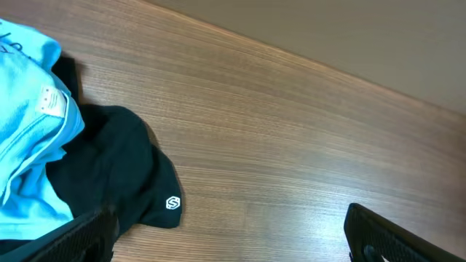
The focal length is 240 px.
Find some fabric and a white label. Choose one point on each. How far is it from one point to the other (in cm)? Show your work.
Fabric: pixel (41, 120), depth ≈ 22.5 cm
White label: pixel (51, 106), depth ≈ 22.5 cm
Difference across the image ≈ 1.6 cm
Depth difference = 22.5 - 22.5 = 0.0 cm
Straight-line distance = √(difference across the image² + depth difference²) = √(1.6² + 0.0²) = 1.6 cm
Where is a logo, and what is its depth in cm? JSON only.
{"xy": [173, 202], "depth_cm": 31.0}
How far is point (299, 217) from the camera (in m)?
0.386
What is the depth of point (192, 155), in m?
0.350
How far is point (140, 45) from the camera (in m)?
0.359
